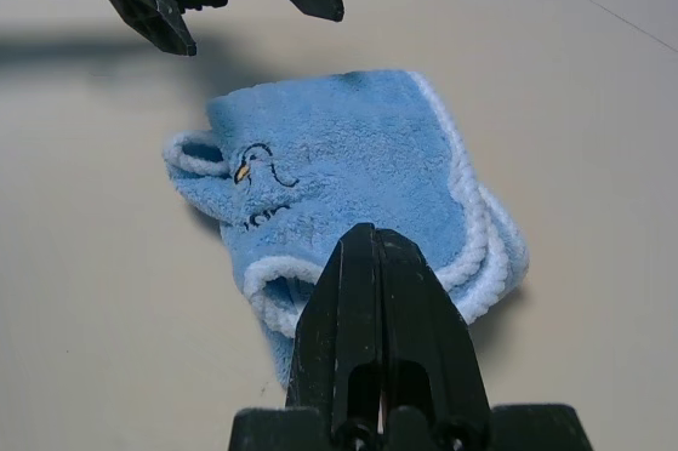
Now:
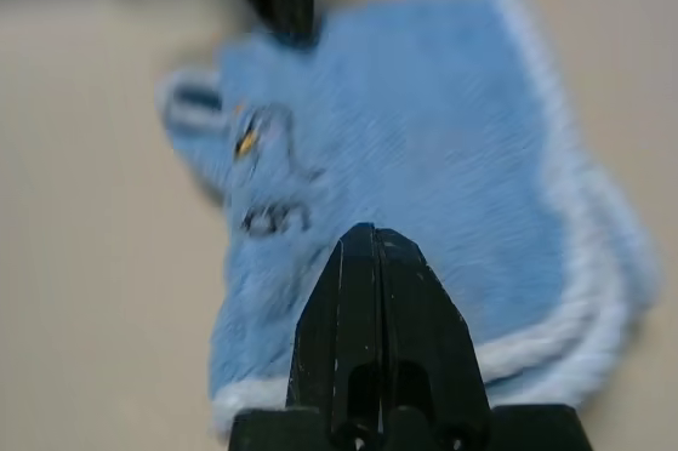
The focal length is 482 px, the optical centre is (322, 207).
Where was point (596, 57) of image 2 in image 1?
[470, 116]
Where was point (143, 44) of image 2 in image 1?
[127, 120]
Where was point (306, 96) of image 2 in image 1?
[275, 150]
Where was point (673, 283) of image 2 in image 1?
[537, 260]
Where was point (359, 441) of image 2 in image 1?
on the gripper
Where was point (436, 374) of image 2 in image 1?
on the gripper
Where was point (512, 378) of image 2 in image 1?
hidden
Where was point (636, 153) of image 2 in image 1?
[504, 179]
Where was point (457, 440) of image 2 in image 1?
on the gripper
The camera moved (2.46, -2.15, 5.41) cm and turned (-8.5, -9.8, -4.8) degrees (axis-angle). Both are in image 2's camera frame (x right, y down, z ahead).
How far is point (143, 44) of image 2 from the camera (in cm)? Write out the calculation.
Same point in image 1: (127, 120)
Lens distortion: small
Corrected for the turn = (127, 120) rotated by (8.5, 9.8, 4.8) degrees = (223, 37)
Disparity in x = 223 - 143 = 80 px
Pixels from centre = 223 - 322 = -99 px
Depth = (focal length * move right - pixels from centre * move ahead) / disparity = (482 * 2.46 - (-99) * 5.41) / 80 = (1185.72 - (-535.59)) / 80 = 1721.31 / 80 = 21.5 cm
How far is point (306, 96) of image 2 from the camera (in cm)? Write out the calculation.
Same point in image 1: (275, 150)
Lens distortion: small
Corrected for the turn = (275, 150) rotated by (8.5, 9.8, 4.8) degrees = (366, 75)
Disparity in x = 366 - 306 = 60 px
Pixels from centre = 366 - 322 = 44 px
Depth = (focal length * move right - pixels from centre * move ahead) / disparity = (482 * 2.46 - 44 * 5.41) / 60 = (1185.72 - 238.04) / 60 = 947.68 / 60 = 15.8 cm
